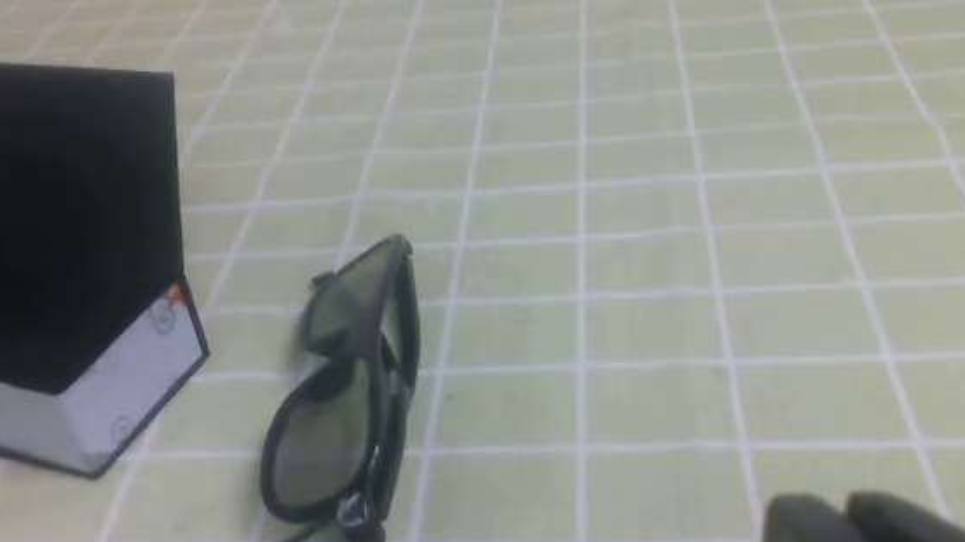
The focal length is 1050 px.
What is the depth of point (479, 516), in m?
0.307
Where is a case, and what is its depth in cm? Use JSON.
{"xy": [32, 241], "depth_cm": 35.9}
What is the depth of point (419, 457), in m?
0.329
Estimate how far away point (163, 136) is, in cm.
34.1
